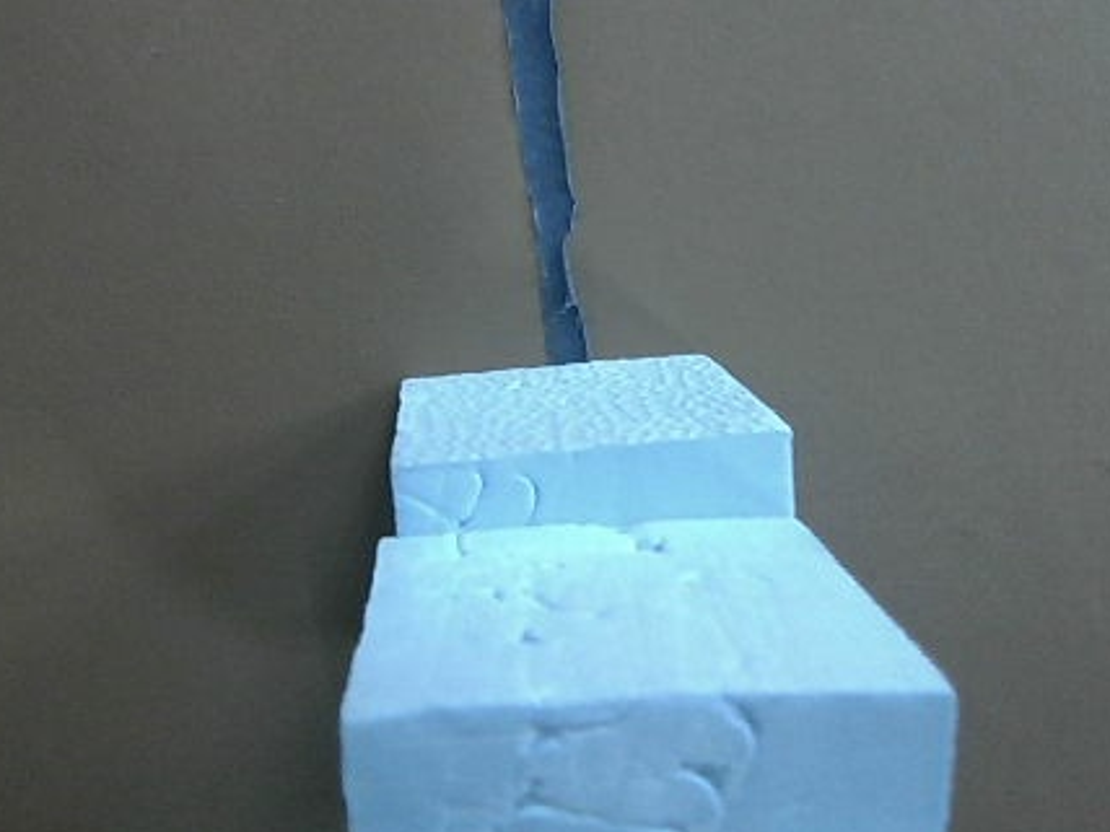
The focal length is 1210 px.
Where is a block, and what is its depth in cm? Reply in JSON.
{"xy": [615, 441], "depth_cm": 17.4}
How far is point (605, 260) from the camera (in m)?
0.233
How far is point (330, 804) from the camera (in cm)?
23.8
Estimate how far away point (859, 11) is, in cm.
23.3
